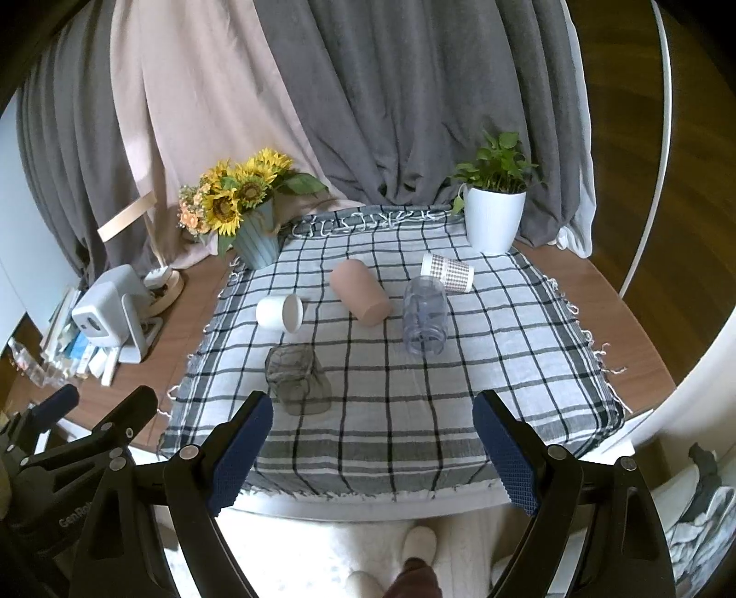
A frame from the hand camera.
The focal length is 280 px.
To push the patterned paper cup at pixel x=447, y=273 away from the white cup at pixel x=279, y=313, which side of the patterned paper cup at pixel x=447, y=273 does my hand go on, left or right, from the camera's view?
left
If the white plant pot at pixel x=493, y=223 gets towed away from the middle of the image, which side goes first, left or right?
right
